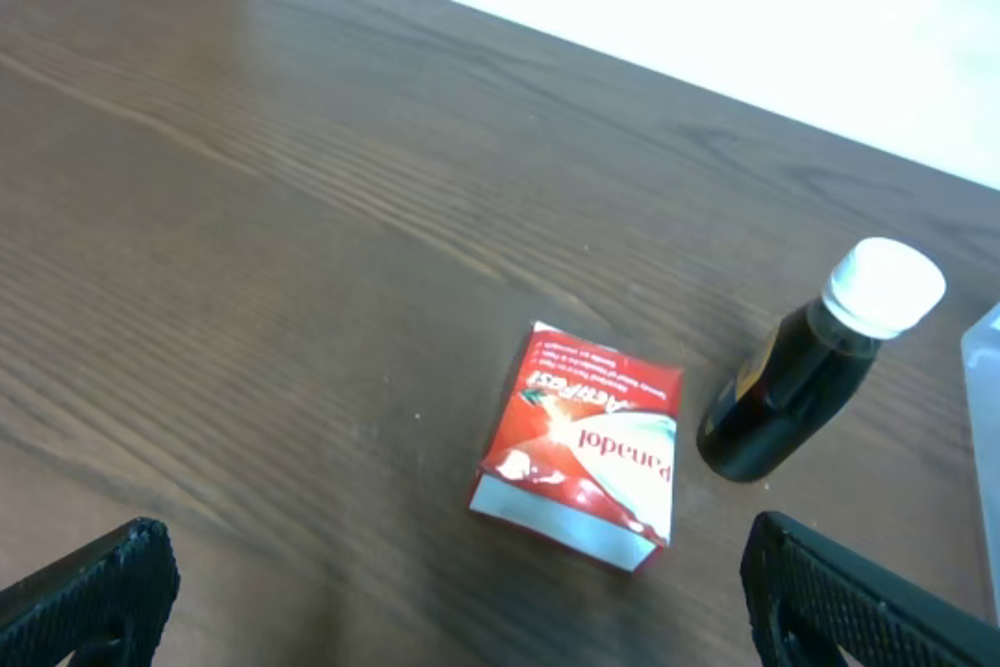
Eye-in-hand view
<question>Pulling the white cap @ [887, 286] toward the side edge of the photo it's closest to: right or left?</question>
<answer>right</answer>
<question>When the white cap @ [887, 286] is spotted after the red packet @ [578, 465] during a straight side-to-side glance across the photo, toward which side, left or right, is the glance moving?</question>
<answer>right</answer>
